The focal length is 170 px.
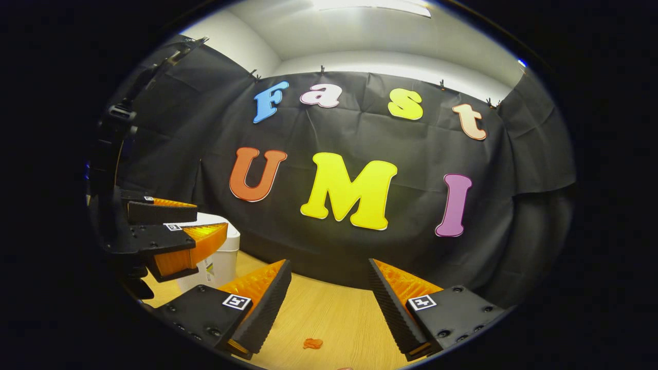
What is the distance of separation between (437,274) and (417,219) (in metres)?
0.323

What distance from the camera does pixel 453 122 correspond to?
1.978 ft

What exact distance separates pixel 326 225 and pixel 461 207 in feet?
1.909

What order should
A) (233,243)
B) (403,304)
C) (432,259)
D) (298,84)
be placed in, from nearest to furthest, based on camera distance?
(403,304) → (233,243) → (432,259) → (298,84)

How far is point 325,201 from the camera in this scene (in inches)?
26.12

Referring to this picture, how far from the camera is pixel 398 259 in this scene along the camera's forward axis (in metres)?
0.568

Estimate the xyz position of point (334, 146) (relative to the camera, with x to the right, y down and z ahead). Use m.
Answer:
(0.014, -0.222, 0.708)

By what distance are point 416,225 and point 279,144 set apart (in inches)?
30.10

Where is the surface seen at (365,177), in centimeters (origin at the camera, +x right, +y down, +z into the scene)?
(13.6, -5.6, 64.2)

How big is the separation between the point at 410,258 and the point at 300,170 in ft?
2.096

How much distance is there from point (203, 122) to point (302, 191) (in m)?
0.948

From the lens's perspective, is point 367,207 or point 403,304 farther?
point 367,207

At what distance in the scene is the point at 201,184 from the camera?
836mm

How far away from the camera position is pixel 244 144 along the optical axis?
0.840 m

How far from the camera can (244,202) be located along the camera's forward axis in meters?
0.752

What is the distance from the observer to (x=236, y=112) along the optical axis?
3.001 ft

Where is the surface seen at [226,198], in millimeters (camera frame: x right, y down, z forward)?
(-580, 51, 776)

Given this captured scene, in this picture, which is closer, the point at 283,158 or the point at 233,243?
the point at 233,243

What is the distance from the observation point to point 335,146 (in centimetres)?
70.8

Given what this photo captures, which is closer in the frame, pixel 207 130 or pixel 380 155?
pixel 380 155

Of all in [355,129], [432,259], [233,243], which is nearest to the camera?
[233,243]

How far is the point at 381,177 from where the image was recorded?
0.627 metres

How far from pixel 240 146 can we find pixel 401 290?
103.1 centimetres
